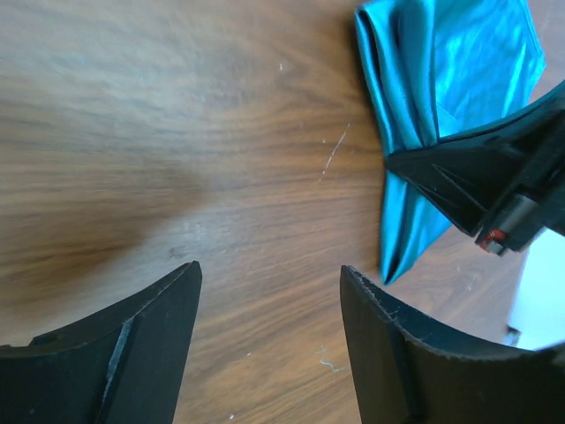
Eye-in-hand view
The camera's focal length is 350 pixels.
Query: Estimate the distance from the fingertips to the cloth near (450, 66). [centimeters] Number only.
Result: 25.4
